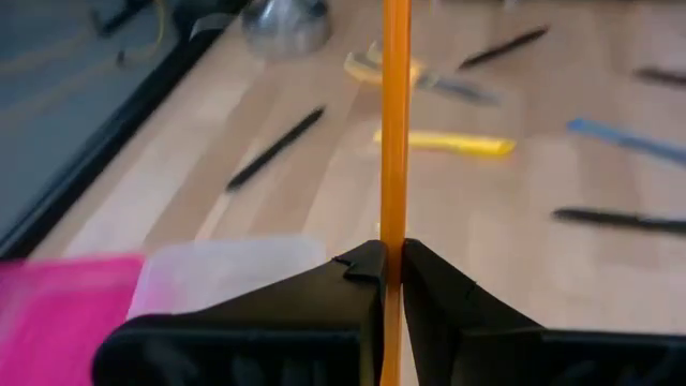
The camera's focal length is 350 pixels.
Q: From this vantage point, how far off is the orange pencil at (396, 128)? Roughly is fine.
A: 0.09 m
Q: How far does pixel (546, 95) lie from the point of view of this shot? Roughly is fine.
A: 0.39 m
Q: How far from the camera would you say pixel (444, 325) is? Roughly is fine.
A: 0.06 m
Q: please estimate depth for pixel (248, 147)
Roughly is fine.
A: 0.38 m
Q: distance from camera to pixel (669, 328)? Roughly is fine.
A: 0.24 m
